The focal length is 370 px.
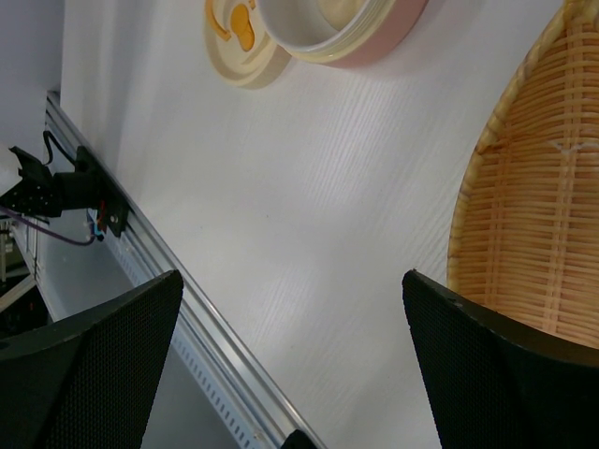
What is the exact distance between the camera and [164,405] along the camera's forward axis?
23.19 inches

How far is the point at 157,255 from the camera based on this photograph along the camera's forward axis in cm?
53.3

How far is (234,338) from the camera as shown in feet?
1.432

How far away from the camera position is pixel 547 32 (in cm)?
15.9

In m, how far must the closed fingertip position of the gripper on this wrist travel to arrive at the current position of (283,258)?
0.211

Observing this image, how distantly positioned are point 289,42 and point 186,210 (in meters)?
0.278

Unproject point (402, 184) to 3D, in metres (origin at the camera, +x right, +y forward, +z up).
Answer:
(0.075, 0.265, 0.031)

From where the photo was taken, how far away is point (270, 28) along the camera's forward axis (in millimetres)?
255

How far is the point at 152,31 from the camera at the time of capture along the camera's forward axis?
1.506 ft

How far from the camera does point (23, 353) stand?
0.223ft

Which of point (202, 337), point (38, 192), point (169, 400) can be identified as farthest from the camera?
point (169, 400)

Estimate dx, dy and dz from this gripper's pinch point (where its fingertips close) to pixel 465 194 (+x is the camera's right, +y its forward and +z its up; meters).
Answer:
(0.098, 0.057, 0.039)

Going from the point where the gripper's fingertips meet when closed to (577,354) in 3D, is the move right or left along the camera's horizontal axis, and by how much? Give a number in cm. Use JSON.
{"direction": "right", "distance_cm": 5.8}

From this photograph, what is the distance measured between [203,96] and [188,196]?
12.3cm

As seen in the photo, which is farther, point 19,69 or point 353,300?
point 19,69

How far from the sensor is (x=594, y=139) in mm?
181

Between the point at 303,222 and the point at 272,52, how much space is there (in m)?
0.147

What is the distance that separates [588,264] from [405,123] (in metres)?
0.137

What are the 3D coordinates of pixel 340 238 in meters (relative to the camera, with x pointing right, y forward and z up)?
(0.034, 0.310, -0.010)

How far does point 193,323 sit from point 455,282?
0.372 m

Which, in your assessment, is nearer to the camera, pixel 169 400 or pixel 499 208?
pixel 499 208

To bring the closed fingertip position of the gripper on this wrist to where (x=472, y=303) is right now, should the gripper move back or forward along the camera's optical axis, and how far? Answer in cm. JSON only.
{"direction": "back", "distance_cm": 4.1}

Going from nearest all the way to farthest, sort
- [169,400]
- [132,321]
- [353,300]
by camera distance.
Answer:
[132,321], [353,300], [169,400]

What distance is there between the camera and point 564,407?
0.198ft

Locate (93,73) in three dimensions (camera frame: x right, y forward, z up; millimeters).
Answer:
(-340, 598, 255)

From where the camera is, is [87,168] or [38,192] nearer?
[38,192]

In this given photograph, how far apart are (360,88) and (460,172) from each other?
99 millimetres
